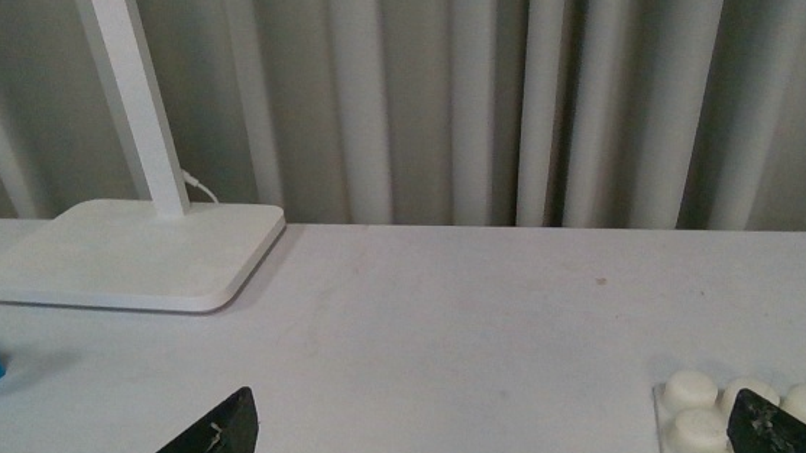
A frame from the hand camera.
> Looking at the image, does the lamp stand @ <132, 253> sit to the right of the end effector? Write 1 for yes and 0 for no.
0
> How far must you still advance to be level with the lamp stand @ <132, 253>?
0.33 meters
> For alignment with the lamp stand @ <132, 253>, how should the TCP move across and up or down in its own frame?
left: 0.25 meters, then down: 0.15 meters
